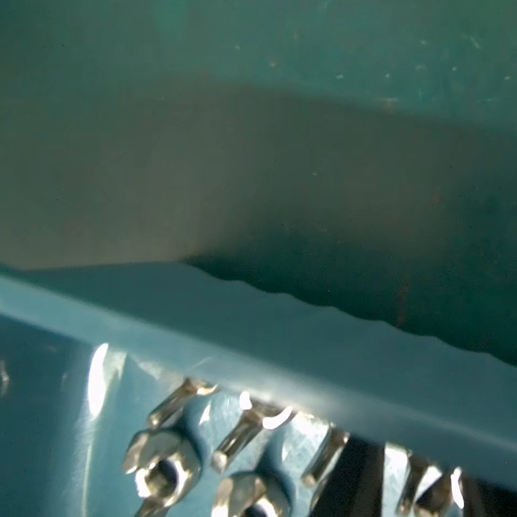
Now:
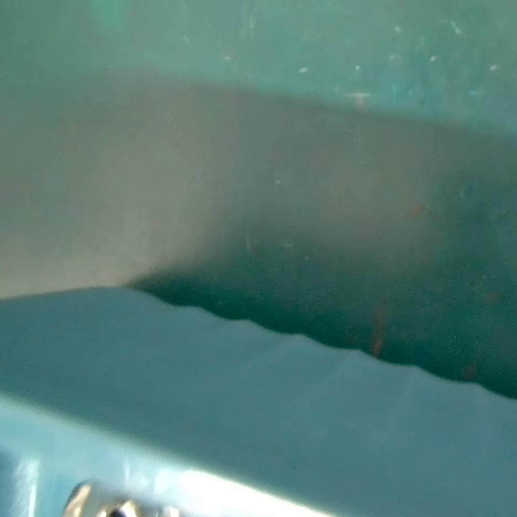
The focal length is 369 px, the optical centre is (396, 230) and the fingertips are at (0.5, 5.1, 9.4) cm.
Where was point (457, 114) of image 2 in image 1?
[474, 118]
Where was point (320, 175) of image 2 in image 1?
[351, 169]
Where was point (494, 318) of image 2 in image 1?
[503, 298]
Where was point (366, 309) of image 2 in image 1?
[389, 288]
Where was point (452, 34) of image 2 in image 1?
[472, 48]
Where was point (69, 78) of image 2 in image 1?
[132, 79]
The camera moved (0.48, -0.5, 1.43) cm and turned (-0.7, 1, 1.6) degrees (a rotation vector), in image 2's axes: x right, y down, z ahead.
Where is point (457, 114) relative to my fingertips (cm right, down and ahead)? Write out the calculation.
Match in image 1: (474, 118)
Lens distortion: small
With the camera's turn undone = (474, 118) rotated by (0.7, -1, -1.6) degrees = (464, 111)
Disparity in x = 464 - 457 = 7 px, too small to triangulate
Depth by eye ~ 10.2 cm
Right of the camera ~ 1.7 cm
Down from the camera ~ -3.0 cm
From the fingertips = (right, down, depth) - fingertips = (1.7, -3.0, 10.2) - (0.5, 5.1, 9.4) = (1.2, -8.1, 0.8) cm
Would closing now pinch that exact spot? no
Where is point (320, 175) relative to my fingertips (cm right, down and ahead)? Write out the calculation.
Match in image 1: (351, 169)
Lens distortion: small
With the camera's turn undone = (351, 169) rotated by (0.7, -1, -1.6) degrees = (343, 166)
Disparity in x = 343 - 320 = 23 px
Pixels from centre = 343 - 396 = -53 px
Depth = (focal length * move right - pixels from centre * move ahead) / disparity = (369 * 0.48 - (-53) * 1.43) / 23 = (177.12 - (-75.79)) / 23 = 252.91 / 23 = 11.0 cm
Right of the camera = (x - centre x) * depth / focal length = (320 - 396) * 11.0 / 369 = -2.3 cm
Down from the camera = (y - centre y) * depth / focal length = (175 - 230) * 11.0 / 369 = -1.6 cm
From the fingertips = (right, down, depth) - fingertips = (-2.3, -1.6, 11.0) - (0.5, 5.1, 9.4) = (-2.8, -6.7, 1.6) cm
Would closing now pinch that exact spot? no
